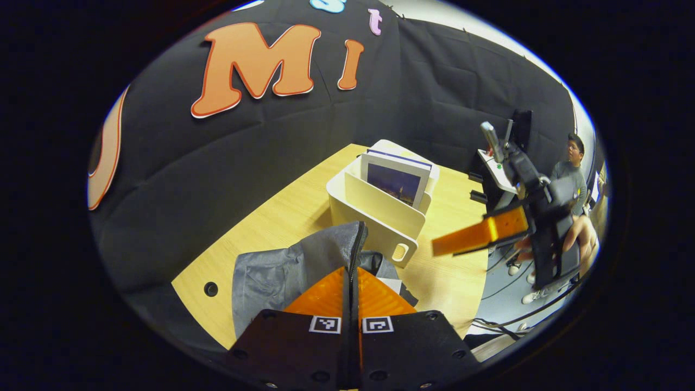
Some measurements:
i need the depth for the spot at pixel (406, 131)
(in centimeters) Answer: about 121.5 centimeters
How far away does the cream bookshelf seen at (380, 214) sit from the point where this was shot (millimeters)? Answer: about 447 millimeters
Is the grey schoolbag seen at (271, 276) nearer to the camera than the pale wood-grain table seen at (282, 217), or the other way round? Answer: the grey schoolbag
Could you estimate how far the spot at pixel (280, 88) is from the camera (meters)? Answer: about 0.367 meters
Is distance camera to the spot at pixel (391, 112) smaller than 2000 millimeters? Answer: yes
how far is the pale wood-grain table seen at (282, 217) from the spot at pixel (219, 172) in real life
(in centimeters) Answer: about 26.5 centimeters
